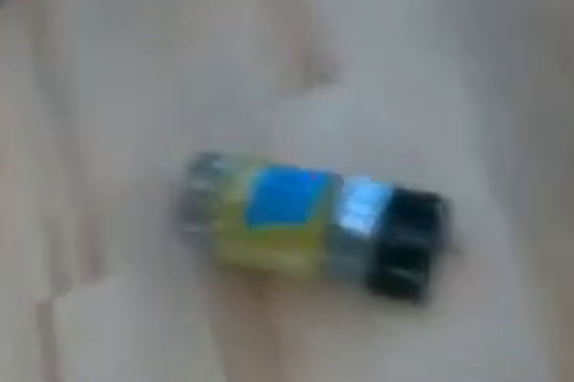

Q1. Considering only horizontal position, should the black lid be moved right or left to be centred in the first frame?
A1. left

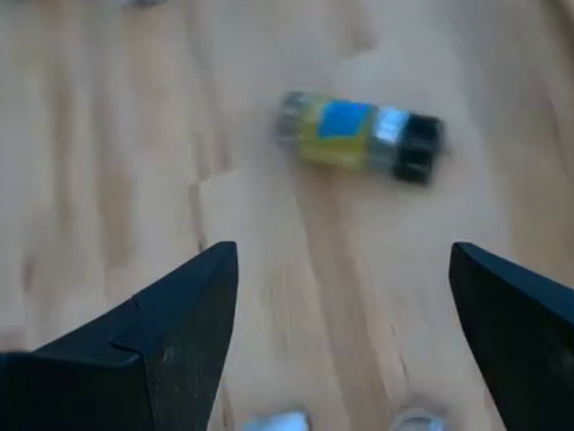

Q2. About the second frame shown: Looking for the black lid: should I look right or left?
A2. right

